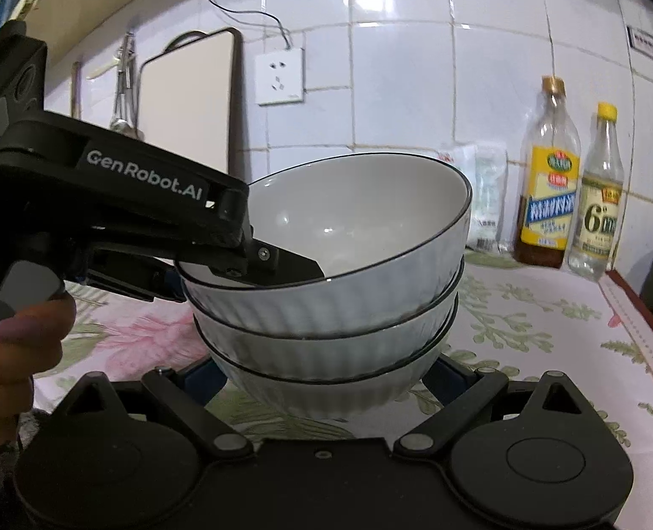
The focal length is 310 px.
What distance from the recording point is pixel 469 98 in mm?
365

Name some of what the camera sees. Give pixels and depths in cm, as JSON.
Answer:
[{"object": "wall socket", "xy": [280, 76], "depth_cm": 44.2}, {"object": "cutting board", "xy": [188, 105], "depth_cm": 48.9}]

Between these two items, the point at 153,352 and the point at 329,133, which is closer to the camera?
the point at 153,352

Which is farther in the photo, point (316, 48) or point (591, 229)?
point (316, 48)

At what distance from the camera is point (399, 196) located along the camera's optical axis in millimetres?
145

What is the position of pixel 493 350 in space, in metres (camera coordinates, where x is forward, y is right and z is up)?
(0.217, 0.131, -0.066)

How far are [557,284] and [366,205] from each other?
30.9cm

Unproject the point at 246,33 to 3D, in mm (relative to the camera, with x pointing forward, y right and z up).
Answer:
(429, -138, 408)

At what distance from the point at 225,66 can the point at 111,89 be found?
1.357 ft

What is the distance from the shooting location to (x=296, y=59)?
42.2 centimetres

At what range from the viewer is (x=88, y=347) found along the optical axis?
0.720ft

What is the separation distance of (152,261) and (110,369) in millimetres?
124

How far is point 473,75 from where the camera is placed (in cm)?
34.9

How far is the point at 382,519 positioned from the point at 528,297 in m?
0.33

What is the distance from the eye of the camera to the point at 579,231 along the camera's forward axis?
1.088 feet

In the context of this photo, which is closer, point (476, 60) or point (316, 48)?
point (476, 60)

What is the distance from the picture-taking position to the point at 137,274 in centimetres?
14.3

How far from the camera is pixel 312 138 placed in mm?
475
